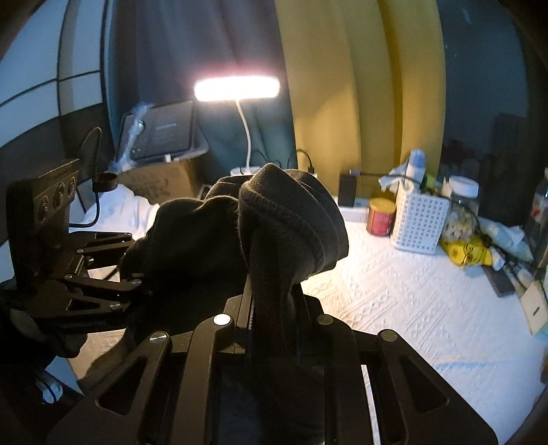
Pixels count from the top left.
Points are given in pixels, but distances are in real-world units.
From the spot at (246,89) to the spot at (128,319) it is 38.4 centimetres.
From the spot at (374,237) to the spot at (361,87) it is 30.2 centimetres.
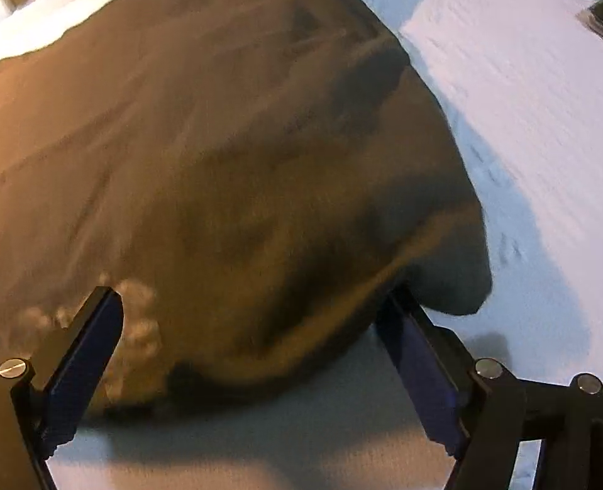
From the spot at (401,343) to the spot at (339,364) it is 2.8 centimetres.
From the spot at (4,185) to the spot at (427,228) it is 24.2 centimetres.
